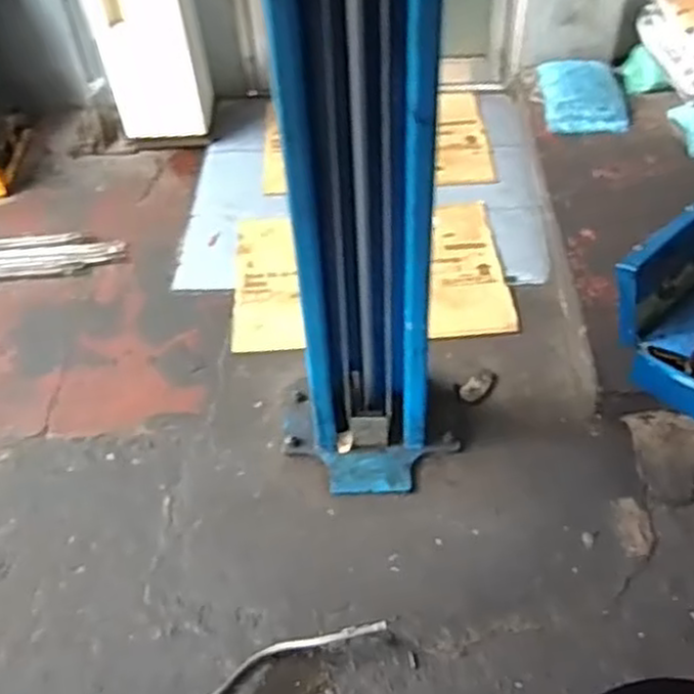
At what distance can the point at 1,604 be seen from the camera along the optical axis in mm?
1616

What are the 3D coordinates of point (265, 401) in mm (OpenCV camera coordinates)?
(-213, 159, 1999)

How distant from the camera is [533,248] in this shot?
2.414 metres

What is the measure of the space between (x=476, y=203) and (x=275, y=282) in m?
0.773

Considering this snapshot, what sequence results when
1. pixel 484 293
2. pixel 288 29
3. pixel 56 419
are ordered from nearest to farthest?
1. pixel 288 29
2. pixel 56 419
3. pixel 484 293

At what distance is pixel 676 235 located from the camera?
1840 millimetres

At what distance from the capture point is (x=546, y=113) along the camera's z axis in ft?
9.148

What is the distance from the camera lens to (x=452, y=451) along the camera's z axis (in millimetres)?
1881

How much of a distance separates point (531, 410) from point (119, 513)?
107.3cm

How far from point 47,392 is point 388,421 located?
3.179 feet

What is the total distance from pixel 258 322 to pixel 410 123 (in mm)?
997

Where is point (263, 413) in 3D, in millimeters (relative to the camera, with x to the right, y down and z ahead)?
(-217, 187, 1983)

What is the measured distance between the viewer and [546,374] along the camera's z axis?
2.039 metres

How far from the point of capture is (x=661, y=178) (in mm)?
2419

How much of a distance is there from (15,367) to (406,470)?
117.1cm

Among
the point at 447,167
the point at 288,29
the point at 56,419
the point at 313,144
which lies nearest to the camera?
the point at 288,29

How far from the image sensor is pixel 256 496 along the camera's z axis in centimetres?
178.5

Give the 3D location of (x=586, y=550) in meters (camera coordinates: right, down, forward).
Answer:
(0.544, 0.467, 1.643)

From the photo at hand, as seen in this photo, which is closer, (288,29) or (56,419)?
(288,29)

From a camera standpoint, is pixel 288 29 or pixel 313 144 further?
pixel 313 144

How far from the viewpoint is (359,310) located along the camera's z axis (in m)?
1.677

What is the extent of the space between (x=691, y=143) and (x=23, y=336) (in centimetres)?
218.8

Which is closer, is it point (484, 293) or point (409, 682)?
point (409, 682)
